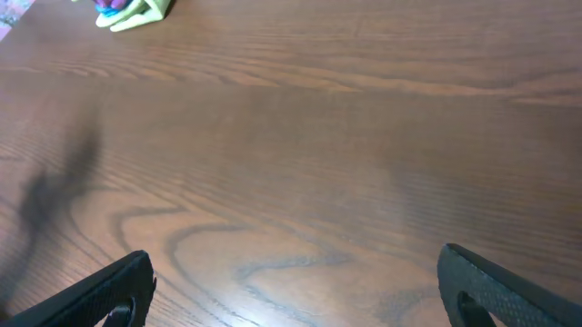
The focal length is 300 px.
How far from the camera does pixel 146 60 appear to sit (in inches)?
19.69

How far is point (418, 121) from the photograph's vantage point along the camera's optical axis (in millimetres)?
296

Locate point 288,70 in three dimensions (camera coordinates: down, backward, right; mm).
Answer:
(-119, -384, 1)

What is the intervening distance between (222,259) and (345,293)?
0.420 feet

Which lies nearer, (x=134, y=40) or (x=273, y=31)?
(x=273, y=31)

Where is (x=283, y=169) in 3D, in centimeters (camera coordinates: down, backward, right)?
(0.8, -32.5, -0.5)

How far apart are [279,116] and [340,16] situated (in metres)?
0.166

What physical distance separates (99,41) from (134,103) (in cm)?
23.3

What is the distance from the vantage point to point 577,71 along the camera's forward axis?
266 mm

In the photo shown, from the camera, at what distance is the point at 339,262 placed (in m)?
0.265

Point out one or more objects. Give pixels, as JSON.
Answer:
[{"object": "green cloth", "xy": [141, 11]}]

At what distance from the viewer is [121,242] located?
355 mm

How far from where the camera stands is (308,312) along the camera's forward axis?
25.6 cm

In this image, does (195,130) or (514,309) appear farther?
(195,130)

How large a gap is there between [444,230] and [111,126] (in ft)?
1.543

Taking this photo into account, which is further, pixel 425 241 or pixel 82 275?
pixel 82 275

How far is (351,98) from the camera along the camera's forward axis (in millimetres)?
334

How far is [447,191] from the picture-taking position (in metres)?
0.260
